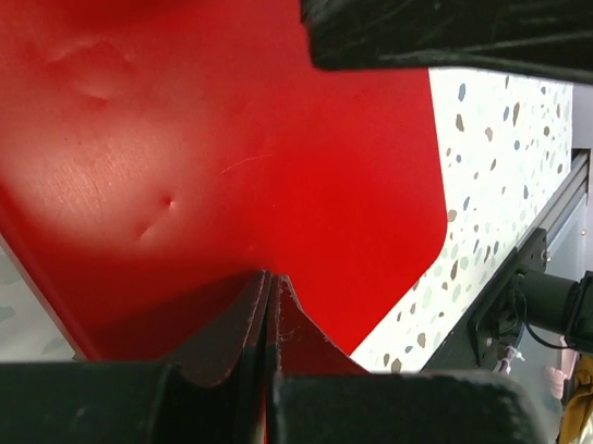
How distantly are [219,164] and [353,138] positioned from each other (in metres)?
0.064

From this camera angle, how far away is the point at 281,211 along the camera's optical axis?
5.83 inches

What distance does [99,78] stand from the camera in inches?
3.94

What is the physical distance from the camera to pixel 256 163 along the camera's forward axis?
0.449 ft

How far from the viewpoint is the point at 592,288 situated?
43.8cm

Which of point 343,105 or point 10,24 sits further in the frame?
point 343,105

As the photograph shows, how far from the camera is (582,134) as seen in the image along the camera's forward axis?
639 millimetres

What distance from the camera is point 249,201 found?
13.8 centimetres

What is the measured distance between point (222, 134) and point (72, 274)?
5.6 centimetres

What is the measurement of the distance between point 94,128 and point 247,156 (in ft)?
0.154

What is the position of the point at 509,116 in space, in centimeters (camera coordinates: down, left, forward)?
(-10.9, -22.1, 43.6)

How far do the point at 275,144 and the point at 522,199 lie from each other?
456mm

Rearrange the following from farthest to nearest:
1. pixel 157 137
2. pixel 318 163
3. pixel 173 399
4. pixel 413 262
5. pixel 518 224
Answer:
pixel 518 224 > pixel 413 262 > pixel 318 163 > pixel 157 137 > pixel 173 399

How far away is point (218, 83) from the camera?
0.122 m

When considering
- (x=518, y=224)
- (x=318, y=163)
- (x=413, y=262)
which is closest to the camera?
(x=318, y=163)

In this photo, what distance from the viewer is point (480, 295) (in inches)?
18.33

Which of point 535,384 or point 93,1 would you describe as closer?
point 93,1

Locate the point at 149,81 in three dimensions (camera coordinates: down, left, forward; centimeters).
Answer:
(-3.6, 3.8, 10.8)

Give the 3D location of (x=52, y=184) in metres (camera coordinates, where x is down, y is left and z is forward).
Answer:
(-0.009, 0.057, 0.098)

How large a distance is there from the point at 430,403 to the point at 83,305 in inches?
3.96

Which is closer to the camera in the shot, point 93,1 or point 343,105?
point 93,1

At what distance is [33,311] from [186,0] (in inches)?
5.11

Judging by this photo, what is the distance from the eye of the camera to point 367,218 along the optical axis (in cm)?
18.4
